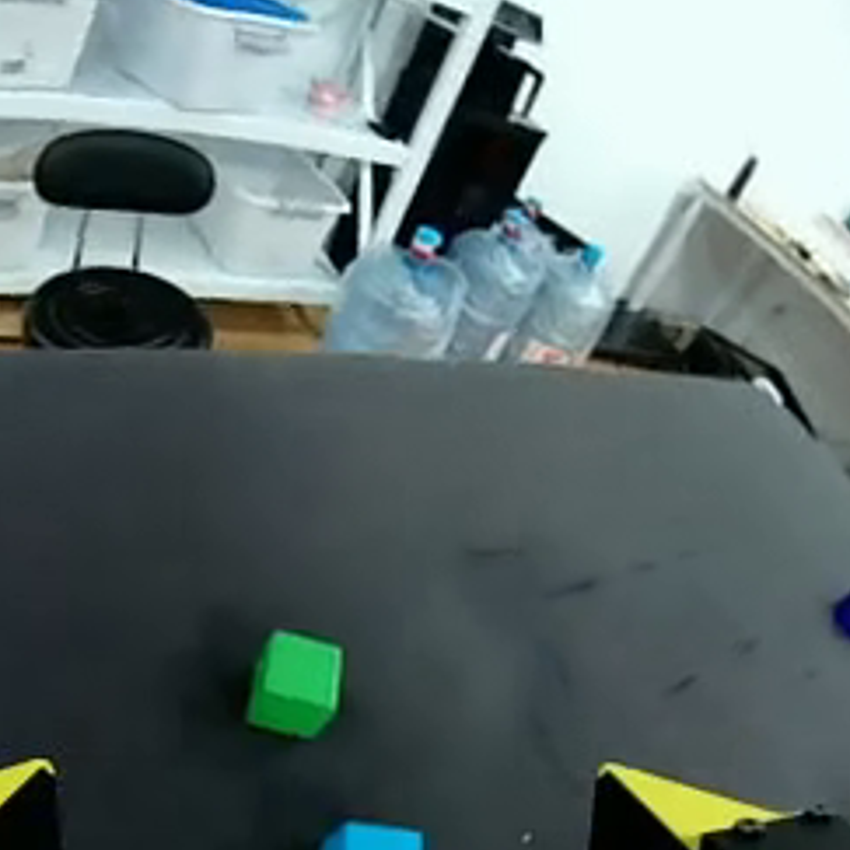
Let me know the depth of the green cube at [295, 683].
0.284 m
How much jaw opening does the green cube at [295, 683] require?
0.033 m
